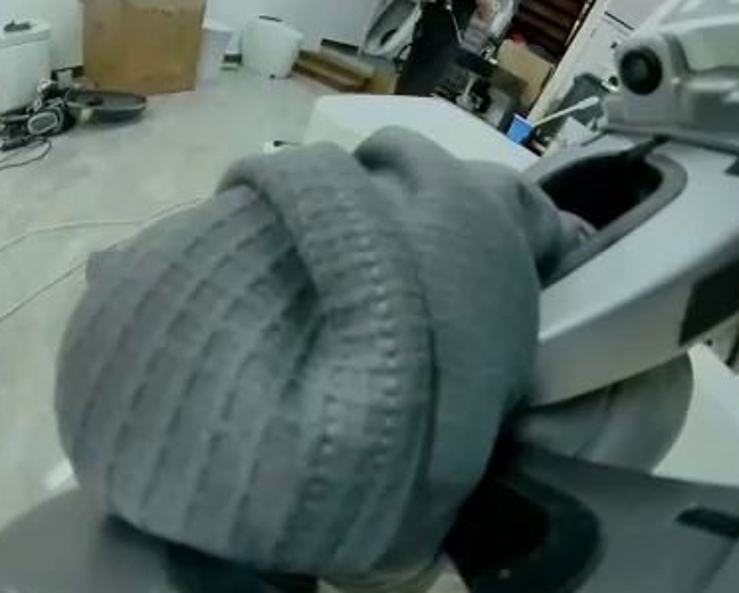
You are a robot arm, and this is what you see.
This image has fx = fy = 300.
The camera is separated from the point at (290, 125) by 1.65 m.
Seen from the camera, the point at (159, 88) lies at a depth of 1.41 m.
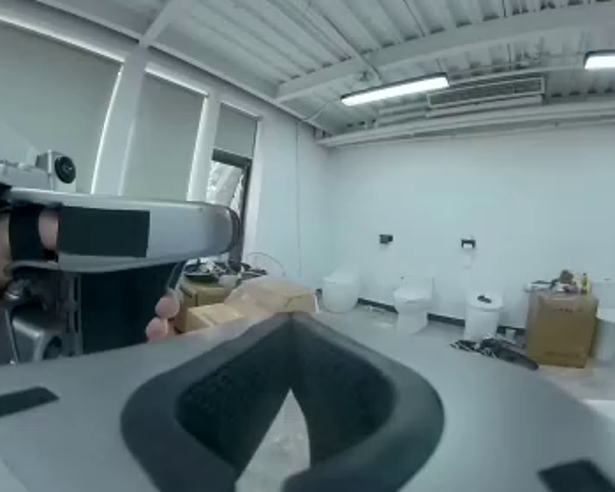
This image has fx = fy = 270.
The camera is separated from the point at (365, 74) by 2.02 m.
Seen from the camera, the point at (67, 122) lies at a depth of 1.65 m.
